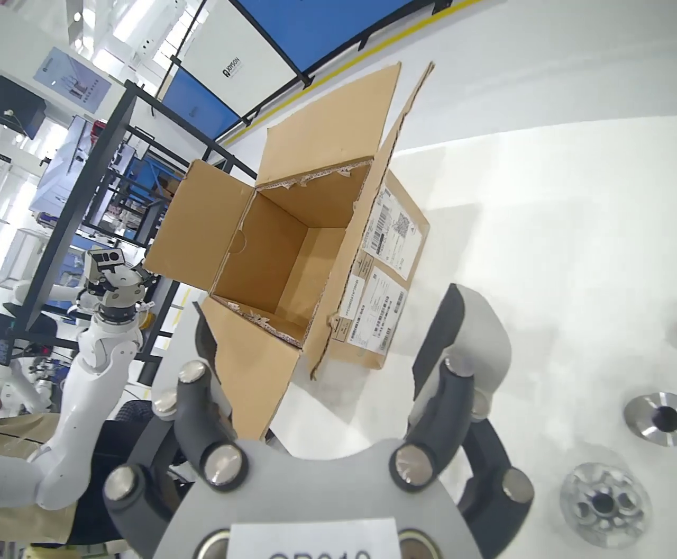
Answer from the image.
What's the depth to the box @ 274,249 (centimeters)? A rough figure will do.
~56 cm

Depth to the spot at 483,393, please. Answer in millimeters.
~79 mm

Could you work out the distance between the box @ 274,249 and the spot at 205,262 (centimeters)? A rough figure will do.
~14 cm

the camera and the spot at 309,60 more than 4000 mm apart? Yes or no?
No

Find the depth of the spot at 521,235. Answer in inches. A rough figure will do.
~12 in

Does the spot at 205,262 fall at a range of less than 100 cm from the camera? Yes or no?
Yes

